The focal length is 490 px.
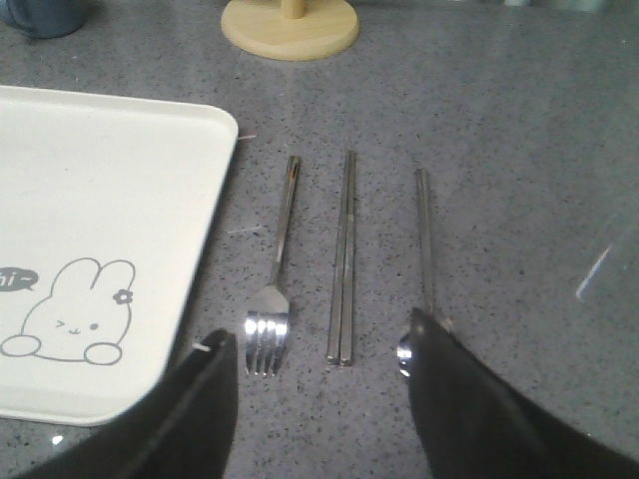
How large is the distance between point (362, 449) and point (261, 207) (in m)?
0.179

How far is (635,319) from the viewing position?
0.309 m

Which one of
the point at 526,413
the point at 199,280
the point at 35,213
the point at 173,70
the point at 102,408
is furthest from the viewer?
the point at 173,70

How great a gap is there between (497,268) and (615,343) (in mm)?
79

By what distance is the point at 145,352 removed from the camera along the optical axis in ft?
0.910

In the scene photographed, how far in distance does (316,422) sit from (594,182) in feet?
0.961

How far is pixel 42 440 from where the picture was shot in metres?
0.246

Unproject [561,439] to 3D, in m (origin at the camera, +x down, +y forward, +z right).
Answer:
(0.029, 0.069, 0.034)

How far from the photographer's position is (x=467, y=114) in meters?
0.447

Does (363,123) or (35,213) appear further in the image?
(363,123)

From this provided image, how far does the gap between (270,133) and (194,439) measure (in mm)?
355

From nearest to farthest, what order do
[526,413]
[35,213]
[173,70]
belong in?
1. [526,413]
2. [35,213]
3. [173,70]

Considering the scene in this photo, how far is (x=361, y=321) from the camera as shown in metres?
0.299

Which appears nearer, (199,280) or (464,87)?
(199,280)

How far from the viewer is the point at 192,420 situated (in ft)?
0.262

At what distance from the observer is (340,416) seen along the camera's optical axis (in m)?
0.261

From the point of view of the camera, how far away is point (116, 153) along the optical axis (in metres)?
0.387

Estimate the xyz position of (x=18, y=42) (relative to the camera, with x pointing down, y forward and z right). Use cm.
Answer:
(-18.5, 49.3, -29.6)

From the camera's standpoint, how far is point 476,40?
53.9 centimetres

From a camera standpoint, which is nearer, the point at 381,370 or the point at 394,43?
the point at 381,370

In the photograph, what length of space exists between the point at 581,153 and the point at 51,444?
42.9 cm

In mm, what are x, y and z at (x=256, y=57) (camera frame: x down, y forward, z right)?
(-172, 496, -61)

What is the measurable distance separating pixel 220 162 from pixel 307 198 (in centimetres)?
7.6
